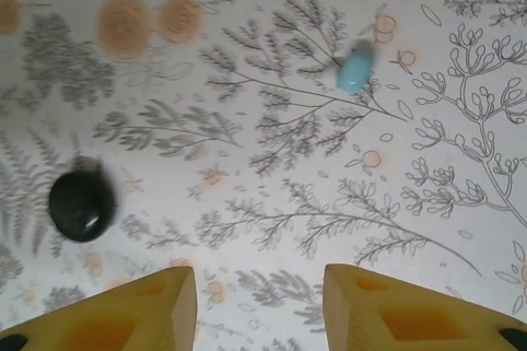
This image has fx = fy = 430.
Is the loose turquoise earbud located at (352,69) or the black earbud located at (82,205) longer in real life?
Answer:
the black earbud
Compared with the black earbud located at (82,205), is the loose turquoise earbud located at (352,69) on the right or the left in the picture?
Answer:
right
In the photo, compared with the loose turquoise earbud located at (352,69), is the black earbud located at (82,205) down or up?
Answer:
down
